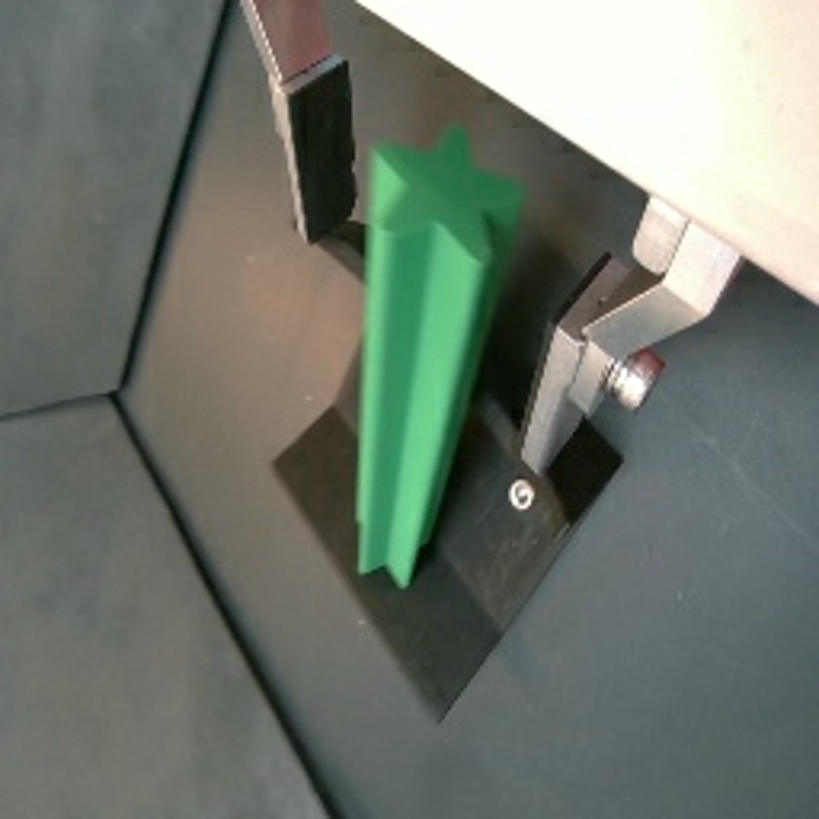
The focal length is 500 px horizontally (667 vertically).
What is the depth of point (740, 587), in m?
0.173
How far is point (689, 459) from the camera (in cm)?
17.9
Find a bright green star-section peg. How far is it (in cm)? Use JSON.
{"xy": [443, 228], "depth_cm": 10.3}
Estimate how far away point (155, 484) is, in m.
0.368
